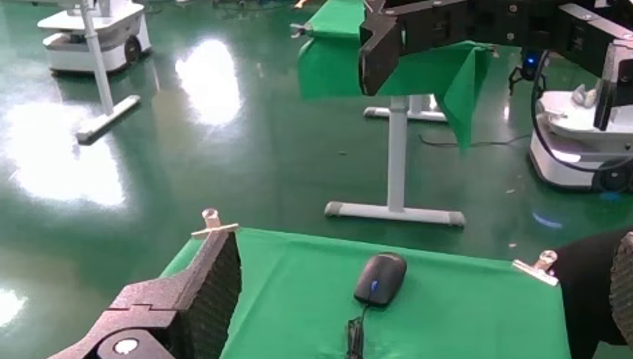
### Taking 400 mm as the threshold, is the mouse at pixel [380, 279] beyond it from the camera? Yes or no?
yes

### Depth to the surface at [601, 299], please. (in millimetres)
842 mm

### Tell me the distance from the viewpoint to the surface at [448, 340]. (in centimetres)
80.7 cm

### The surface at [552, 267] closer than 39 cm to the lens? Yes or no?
no

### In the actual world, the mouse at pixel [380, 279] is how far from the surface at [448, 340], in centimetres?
14.8 cm

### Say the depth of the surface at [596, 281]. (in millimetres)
852 mm

